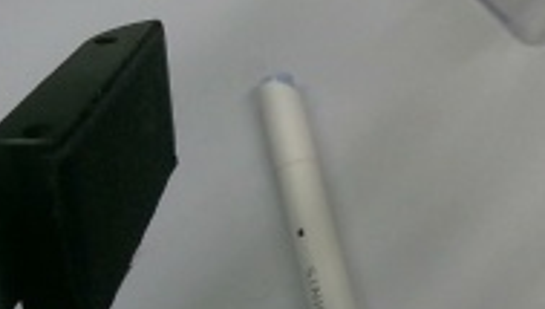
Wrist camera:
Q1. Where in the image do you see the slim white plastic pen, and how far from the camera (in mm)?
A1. <318, 264>, 179 mm

